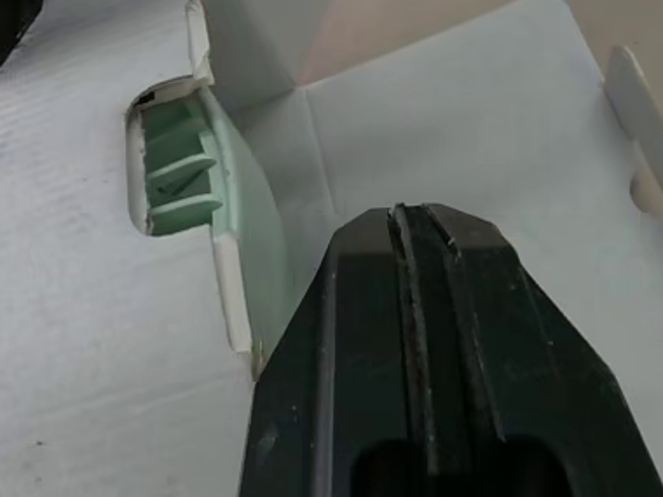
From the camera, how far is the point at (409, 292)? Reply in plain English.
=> It's about 0.069 m away.
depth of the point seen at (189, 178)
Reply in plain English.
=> The point seen at (189, 178) sits about 0.101 m away.
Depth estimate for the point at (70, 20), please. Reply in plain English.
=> Close to 0.116 m.
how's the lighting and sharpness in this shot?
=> a bit dim and slightly soft
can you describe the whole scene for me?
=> the view looks down past a dark gripper at white cardboard that seems to be part of an open box. on the left, a mint-green plastic part with ribs inside shows through a rounded cutout. there's a beige surface at the top and a pale curved piece at the right edge.
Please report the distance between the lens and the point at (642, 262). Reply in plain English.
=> Estimated at 0.151 m.
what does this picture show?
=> a black gripper pointing into an open white cardboard box, close to a pale green plastic piece showing through a cutout in the cardboard.
